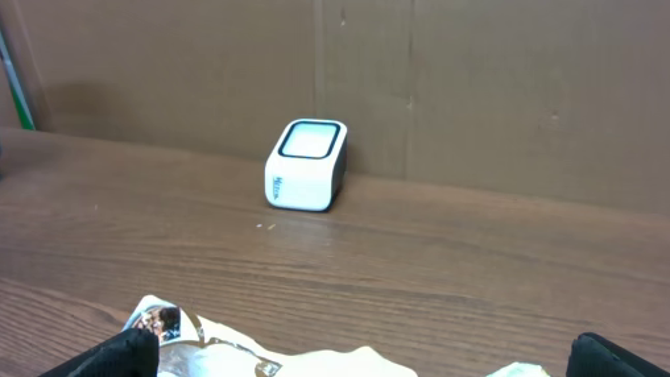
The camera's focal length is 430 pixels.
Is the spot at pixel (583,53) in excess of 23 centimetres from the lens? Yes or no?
Yes
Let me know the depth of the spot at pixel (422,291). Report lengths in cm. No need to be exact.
40 centimetres
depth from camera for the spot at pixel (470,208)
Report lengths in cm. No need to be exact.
55 centimetres
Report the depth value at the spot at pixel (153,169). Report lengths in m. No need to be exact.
0.71 metres
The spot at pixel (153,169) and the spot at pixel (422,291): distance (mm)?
504 millimetres
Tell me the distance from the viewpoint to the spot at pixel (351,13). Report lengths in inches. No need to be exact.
23 inches
